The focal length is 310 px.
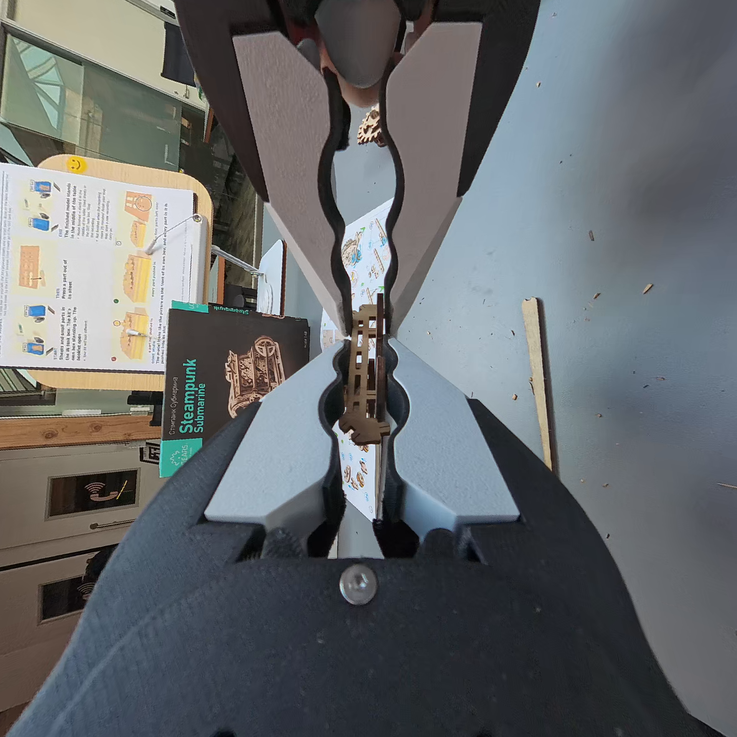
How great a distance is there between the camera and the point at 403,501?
7.1 cm

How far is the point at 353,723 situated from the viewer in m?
0.038

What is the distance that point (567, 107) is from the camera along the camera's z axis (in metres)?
0.164

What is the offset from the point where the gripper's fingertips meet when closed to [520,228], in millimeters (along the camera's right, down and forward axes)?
(90, -68, 30)

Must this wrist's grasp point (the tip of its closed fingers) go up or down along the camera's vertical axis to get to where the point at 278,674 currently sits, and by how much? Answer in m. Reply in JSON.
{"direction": "down", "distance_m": 0.055}

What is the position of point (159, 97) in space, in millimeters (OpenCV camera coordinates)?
(-2530, -3285, 3750)

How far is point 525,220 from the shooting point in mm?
180

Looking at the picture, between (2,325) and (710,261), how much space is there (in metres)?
0.708

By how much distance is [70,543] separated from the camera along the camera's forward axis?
3.541 metres

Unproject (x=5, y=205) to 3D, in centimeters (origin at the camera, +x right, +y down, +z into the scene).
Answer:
(-50.1, -22.5, 42.8)

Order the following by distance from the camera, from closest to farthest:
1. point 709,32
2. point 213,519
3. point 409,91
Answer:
point 213,519
point 409,91
point 709,32

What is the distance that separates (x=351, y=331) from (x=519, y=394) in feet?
0.346

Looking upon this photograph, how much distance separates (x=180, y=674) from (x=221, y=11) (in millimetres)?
140

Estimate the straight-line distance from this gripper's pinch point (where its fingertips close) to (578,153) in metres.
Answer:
0.144

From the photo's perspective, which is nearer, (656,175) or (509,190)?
(656,175)

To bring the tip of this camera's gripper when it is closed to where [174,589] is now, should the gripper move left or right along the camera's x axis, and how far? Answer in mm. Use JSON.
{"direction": "left", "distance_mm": 33}

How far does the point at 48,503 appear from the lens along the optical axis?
3.447m

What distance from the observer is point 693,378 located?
120 mm

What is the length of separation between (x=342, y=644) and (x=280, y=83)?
0.131 metres

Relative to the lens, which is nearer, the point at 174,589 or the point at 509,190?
the point at 174,589

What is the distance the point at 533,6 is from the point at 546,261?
111 mm

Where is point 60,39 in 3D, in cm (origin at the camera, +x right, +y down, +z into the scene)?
(-315.0, -336.2, 315.8)

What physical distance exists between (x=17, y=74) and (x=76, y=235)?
4847 mm

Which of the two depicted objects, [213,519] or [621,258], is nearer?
[213,519]

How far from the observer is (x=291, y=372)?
423 mm

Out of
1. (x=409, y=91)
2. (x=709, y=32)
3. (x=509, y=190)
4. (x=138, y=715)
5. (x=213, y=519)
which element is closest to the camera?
(x=138, y=715)

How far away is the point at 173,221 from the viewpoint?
47.5cm
